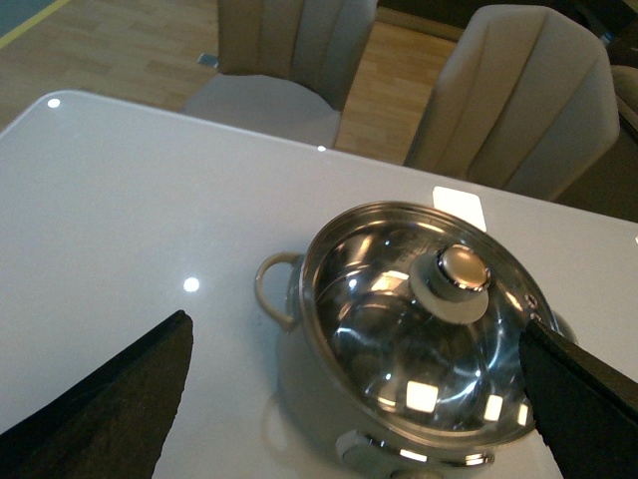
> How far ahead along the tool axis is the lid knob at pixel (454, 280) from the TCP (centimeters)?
17.2 centimeters
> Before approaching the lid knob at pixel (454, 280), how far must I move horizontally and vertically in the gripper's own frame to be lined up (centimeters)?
9.5 centimeters right; 10.6 centimeters down
